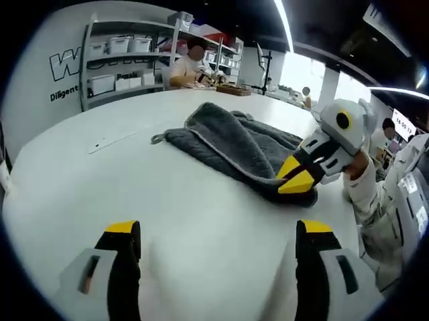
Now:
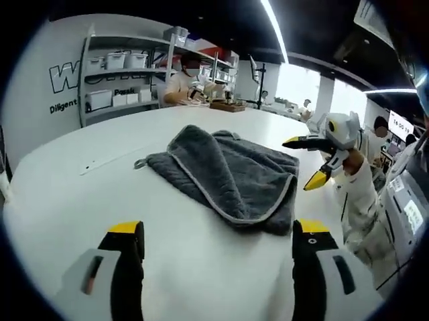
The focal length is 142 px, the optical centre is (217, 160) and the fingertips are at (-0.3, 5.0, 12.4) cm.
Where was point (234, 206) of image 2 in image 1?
[268, 174]
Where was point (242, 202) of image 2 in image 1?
[274, 172]
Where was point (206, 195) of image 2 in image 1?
[236, 166]
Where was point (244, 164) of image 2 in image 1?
[263, 141]
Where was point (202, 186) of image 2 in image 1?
[230, 159]
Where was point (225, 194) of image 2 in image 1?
[257, 164]
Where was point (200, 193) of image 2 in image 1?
[229, 165]
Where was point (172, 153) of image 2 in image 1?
[191, 128]
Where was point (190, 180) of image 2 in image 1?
[215, 153]
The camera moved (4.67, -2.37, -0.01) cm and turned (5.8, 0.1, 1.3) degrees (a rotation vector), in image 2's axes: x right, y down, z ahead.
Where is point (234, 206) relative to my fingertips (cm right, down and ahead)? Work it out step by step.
In image 1: (268, 174)
Lens distortion: small
Corrected for the turn = (268, 174) rotated by (-5.8, -0.1, -1.3) degrees = (269, 188)
Parallax in x = 269 - 234 = 35 px
Pixels from centre = 269 - 217 = 52 px
Depth = (focal length * move right - pixels from centre * move ahead) / parallax = (142 * 4.67 - 52 * (-0.01)) / 35 = (663.14 - (-0.52)) / 35 = 663.66 / 35 = 19.0 cm
Right of the camera ≈ 2.3 cm
Down from the camera ≈ 6.4 cm
Offset = (right, down, depth) - fingertips = (2.3, 6.4, 19.0) - (-0.3, 5.0, 12.4) = (2.6, 1.4, 6.6) cm
Between the fingers? no
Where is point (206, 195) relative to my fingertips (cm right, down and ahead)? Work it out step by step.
In image 1: (236, 166)
Lens distortion: small
Corrected for the turn = (236, 166) rotated by (-5.8, -0.1, -1.3) degrees = (236, 180)
Parallax in x = 236 - 206 = 30 px
Pixels from centre = 236 - 217 = 19 px
Depth = (focal length * move right - pixels from centre * move ahead) / parallax = (142 * 4.67 - 19 * (-0.01)) / 30 = (663.14 - (-0.19)) / 30 = 663.33 / 30 = 22.1 cm
Right of the camera ≈ -1.8 cm
Down from the camera ≈ 5.7 cm
Offset = (right, down, depth) - fingertips = (-1.8, 5.7, 22.1) - (-0.3, 5.0, 12.4) = (-1.5, 0.7, 9.7) cm
Between the fingers? no
